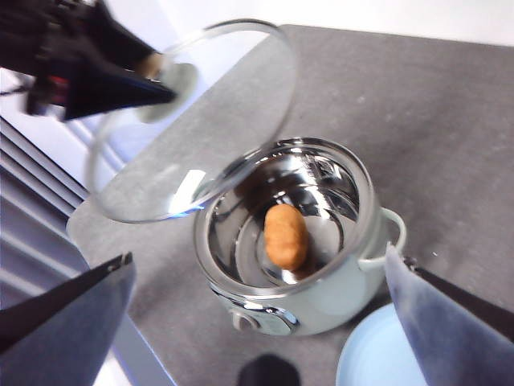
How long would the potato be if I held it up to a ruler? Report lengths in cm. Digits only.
9
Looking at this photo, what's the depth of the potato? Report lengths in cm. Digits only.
46
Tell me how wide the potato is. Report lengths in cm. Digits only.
5
